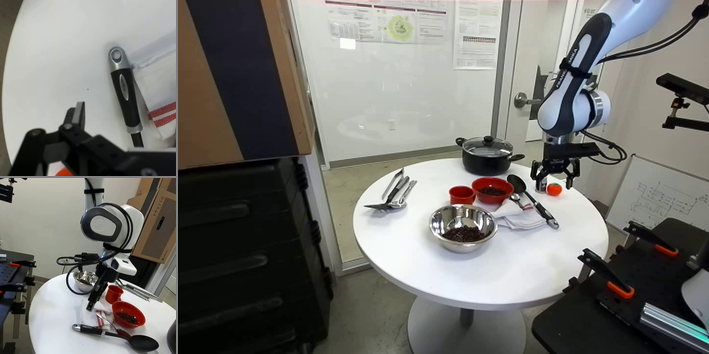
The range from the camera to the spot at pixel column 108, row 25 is 25.5 centimetres.
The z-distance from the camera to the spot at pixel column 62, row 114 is 31.0 centimetres.
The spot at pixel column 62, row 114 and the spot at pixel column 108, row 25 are 16.2 centimetres apart.
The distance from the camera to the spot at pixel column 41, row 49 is 28.1 centimetres.
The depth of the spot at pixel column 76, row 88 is 29.1 centimetres.
